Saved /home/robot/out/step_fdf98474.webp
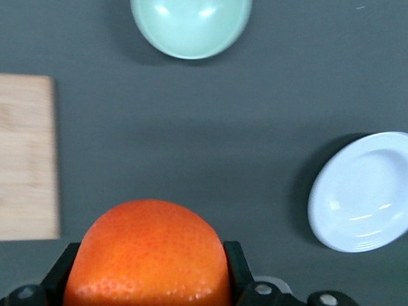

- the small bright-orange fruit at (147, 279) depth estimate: 116 mm
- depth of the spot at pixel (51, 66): 417 mm
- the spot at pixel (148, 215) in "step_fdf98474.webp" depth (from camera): 140 mm
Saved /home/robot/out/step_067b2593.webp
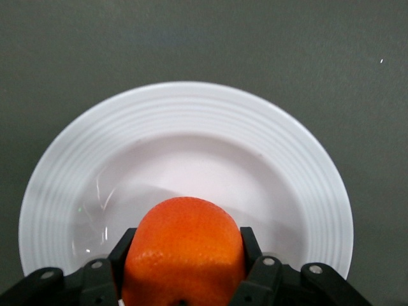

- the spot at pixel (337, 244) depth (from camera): 164 mm
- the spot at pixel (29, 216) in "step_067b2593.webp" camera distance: 156 mm
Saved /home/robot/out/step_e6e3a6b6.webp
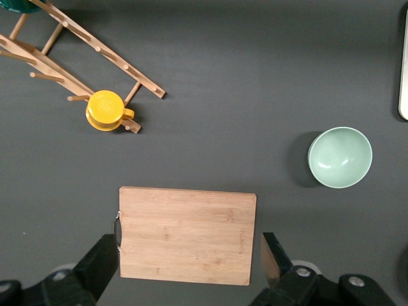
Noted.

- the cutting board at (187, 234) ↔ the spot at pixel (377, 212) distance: 466 mm
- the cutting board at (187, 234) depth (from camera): 608 mm
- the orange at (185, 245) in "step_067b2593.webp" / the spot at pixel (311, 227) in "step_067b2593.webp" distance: 97 mm
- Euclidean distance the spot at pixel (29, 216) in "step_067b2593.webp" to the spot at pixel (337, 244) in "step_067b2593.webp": 202 mm
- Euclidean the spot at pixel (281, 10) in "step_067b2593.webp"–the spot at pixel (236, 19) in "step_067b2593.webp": 31 mm
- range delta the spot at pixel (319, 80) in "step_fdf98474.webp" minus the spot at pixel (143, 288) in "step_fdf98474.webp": 403 mm
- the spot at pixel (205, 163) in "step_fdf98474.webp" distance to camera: 520 mm
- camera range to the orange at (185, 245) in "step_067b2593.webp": 112 mm
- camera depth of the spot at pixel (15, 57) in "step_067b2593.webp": 171 mm
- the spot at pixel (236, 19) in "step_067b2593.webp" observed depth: 169 mm
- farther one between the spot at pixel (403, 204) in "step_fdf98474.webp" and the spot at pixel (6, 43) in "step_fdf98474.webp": The spot at pixel (403, 204) in "step_fdf98474.webp"
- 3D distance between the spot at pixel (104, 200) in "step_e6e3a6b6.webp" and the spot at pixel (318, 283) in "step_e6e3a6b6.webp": 597 mm
